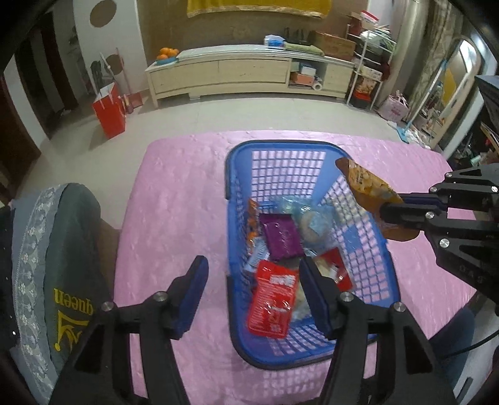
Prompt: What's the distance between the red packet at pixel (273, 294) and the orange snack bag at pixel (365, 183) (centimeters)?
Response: 16.1 cm

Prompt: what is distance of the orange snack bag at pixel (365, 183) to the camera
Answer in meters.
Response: 0.126 m

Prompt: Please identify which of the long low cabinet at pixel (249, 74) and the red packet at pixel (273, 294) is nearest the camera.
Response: The red packet

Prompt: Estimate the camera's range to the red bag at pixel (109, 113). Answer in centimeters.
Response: 100.1 cm

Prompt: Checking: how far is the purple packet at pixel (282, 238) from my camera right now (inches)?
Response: 10.5 in

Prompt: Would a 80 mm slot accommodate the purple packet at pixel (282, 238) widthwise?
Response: Yes

